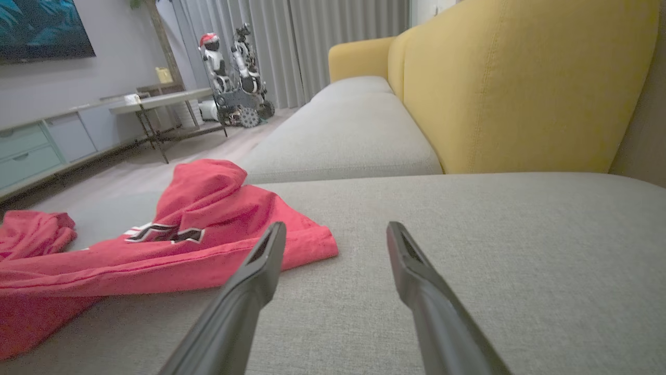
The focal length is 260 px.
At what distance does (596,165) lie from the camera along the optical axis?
501 millimetres

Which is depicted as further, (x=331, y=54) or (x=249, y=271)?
(x=331, y=54)

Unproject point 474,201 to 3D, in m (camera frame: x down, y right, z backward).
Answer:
(-0.010, 0.187, -0.339)

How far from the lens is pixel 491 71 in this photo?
45.5 centimetres

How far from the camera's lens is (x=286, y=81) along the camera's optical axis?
348.4 centimetres

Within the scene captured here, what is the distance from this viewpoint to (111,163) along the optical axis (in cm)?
223.3

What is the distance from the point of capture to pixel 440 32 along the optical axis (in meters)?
0.709

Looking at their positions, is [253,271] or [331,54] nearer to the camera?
[253,271]

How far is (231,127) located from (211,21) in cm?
160.1

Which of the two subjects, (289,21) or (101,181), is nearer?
(101,181)

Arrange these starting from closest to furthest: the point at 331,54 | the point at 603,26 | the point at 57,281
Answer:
the point at 57,281
the point at 603,26
the point at 331,54

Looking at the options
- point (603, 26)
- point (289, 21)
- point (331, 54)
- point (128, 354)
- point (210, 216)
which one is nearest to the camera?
point (128, 354)

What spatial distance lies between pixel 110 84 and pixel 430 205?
3.329 metres

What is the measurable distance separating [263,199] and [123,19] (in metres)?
3.597

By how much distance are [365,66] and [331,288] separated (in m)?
2.734

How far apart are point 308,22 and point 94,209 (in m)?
3.501

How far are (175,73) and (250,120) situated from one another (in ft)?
3.657

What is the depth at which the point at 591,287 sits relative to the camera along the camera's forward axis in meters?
0.209

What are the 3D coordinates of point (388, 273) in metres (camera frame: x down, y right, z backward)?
(0.061, 0.052, -0.245)

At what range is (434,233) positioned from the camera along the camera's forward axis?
0.287 m

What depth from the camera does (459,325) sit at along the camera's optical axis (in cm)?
6.4

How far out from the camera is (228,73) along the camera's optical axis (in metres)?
3.395

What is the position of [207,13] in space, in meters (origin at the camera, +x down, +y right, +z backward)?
(-2.506, -1.619, -3.205)
